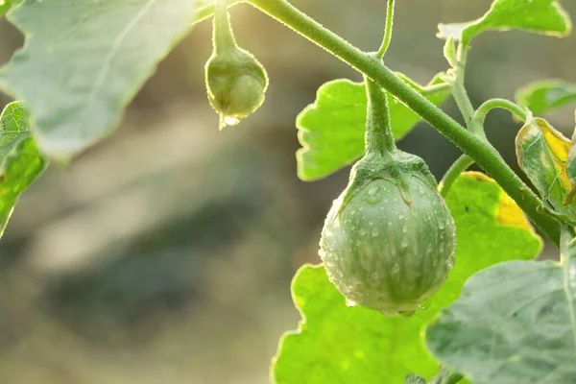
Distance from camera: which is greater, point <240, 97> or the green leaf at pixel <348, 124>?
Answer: green leaf at pixel <348, 124>
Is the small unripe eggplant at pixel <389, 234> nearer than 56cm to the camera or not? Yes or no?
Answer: yes
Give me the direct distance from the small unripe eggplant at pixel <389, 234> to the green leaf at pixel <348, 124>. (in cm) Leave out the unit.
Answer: 8.8
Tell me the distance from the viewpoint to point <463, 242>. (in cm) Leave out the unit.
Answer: 45.5
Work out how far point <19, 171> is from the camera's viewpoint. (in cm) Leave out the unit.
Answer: 35.1
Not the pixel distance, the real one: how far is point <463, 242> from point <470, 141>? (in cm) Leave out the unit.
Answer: 8.5
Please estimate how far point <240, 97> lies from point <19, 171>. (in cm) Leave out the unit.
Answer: 7.3
